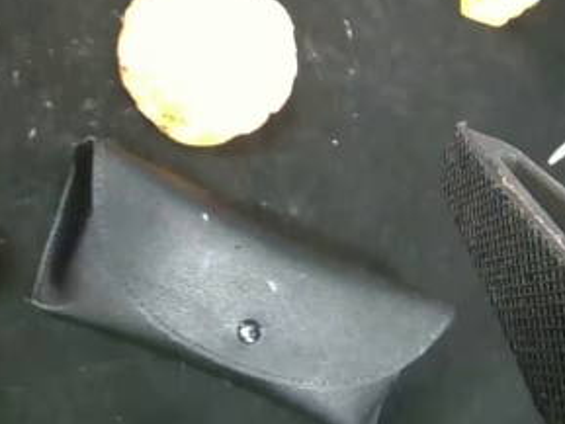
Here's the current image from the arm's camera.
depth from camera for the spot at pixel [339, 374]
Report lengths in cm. 26.9
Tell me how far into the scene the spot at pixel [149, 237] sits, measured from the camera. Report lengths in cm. 23.6
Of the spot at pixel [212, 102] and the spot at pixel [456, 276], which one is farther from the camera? spot at pixel [456, 276]
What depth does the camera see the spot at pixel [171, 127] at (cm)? 27.8
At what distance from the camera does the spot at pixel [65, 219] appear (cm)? 25.6
